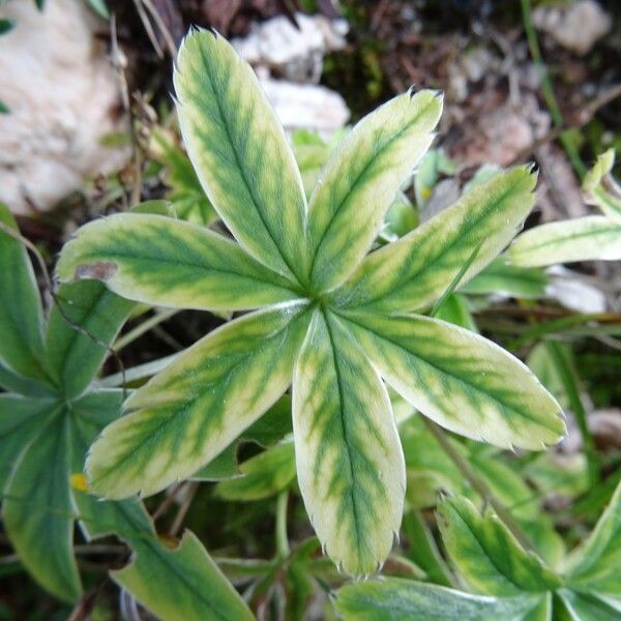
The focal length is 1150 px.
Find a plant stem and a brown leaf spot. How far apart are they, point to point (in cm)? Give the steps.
Plant stem: pixel (478, 483), depth ≈ 13.1 cm
Brown leaf spot: pixel (96, 270), depth ≈ 10.2 cm
Gap across the image ≈ 4.5 cm
Depth gap = 13.1 - 10.2 = 2.9 cm
Distance = √(gap across the image² + depth gap²) = √(4.5² + 2.9²) = 5.4 cm
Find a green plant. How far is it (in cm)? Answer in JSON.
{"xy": [309, 309], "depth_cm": 10.8}
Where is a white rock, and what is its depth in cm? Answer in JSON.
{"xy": [293, 45], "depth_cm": 16.4}
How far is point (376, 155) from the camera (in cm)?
10.3
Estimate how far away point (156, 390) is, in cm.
10.1
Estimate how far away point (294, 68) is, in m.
0.17
